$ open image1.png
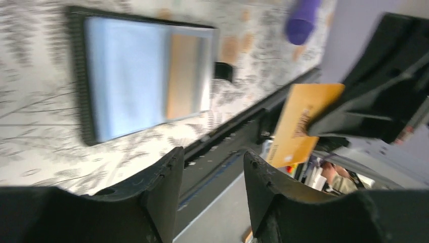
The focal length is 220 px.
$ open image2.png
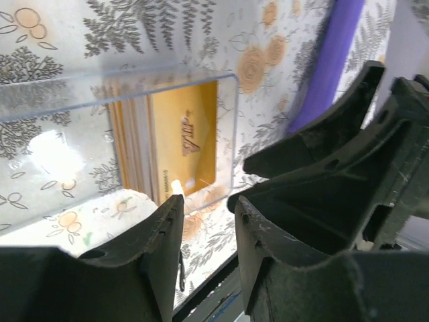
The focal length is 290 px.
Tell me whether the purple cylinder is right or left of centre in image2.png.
Right
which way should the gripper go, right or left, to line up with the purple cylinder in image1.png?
Right
